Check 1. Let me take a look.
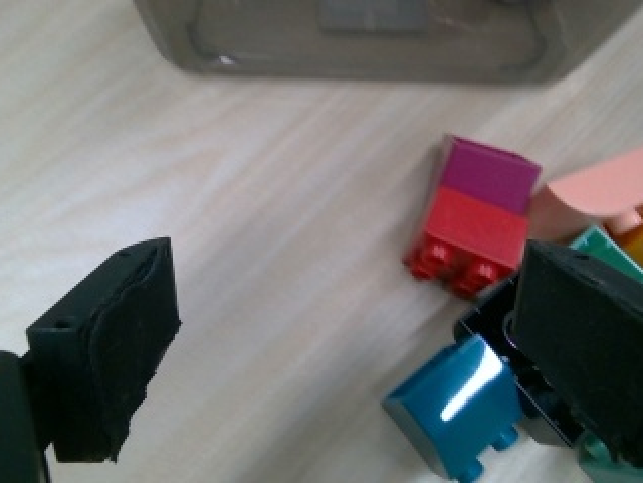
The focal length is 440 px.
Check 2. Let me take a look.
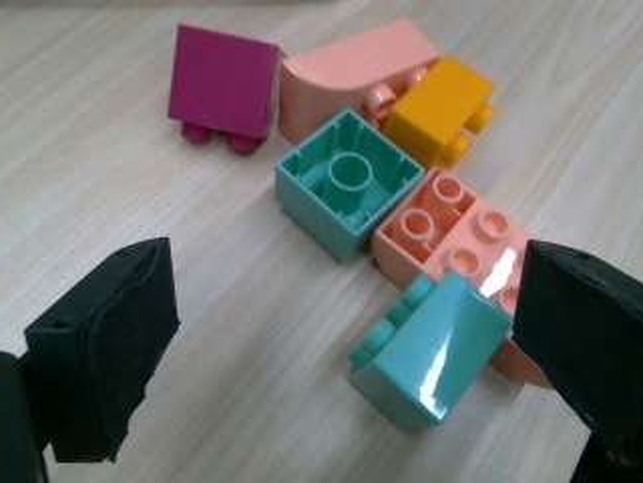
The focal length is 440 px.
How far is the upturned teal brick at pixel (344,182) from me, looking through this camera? 13.5 cm
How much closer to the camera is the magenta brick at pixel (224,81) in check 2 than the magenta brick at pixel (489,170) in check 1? 2.0 cm
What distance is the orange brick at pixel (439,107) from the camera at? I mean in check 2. 13.0 cm
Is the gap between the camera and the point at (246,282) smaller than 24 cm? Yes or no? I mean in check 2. yes
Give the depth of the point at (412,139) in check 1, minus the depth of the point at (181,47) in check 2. 5.9 cm
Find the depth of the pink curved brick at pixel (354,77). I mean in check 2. 13.1 cm
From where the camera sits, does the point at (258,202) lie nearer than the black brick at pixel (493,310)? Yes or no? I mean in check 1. no
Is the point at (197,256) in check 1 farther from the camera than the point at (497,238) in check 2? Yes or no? yes
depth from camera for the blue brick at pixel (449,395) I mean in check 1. 12.8 cm
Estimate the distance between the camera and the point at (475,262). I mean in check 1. 14.5 cm
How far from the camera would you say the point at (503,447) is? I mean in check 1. 14.0 cm
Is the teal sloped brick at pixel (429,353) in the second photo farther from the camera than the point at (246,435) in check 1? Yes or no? no
